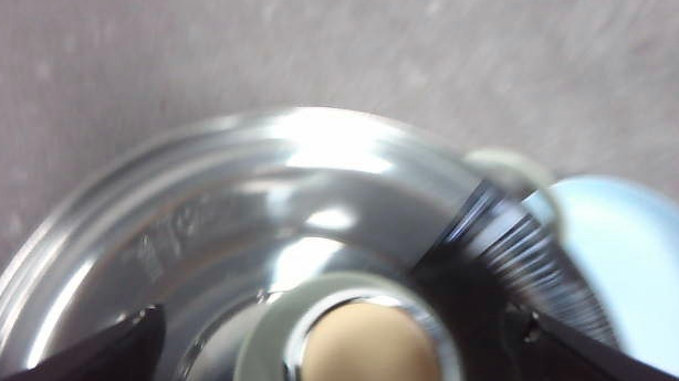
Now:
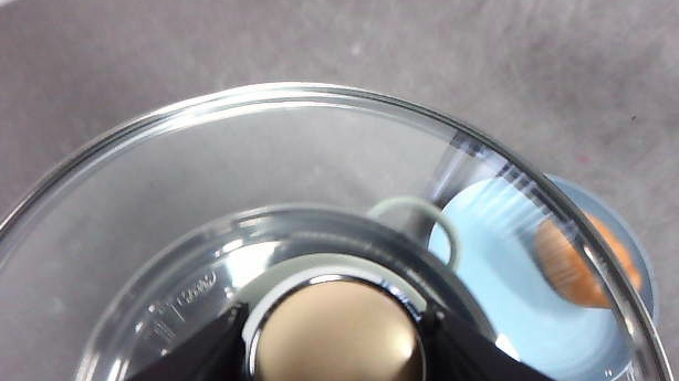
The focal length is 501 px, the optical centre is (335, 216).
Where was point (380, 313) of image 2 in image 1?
moved
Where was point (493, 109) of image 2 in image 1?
[581, 107]
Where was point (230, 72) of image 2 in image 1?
[283, 1]
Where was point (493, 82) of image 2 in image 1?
[585, 77]
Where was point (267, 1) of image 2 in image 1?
out of view
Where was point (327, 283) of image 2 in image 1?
moved
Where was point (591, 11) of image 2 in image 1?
out of view
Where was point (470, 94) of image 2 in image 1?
[556, 84]
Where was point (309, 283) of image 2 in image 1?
moved
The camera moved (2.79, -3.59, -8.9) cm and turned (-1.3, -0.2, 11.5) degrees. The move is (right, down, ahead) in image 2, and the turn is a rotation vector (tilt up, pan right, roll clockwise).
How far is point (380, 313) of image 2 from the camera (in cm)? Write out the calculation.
Same point in image 1: it moved, so can't triangulate
Estimated depth ≈ 10.9 cm
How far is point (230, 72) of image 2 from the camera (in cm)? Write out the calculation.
Same point in image 1: (283, 1)
Lens distortion: small
With the camera's turn undone = (283, 1) rotated by (1.3, 0.2, -11.5) degrees = (241, 2)
Shift in y = 2 - 72 = -70 px
Pixels from centre = 2 - 216 = -214 px
Depth = (focal length * move down - pixels from centre * move ahead) / shift = (501 * (-3.59) - (-214) * (-8.9)) / (-70) = (-1798.59 - 1904.6) / (-70) = -3703.19 / (-70) = 52.9 cm
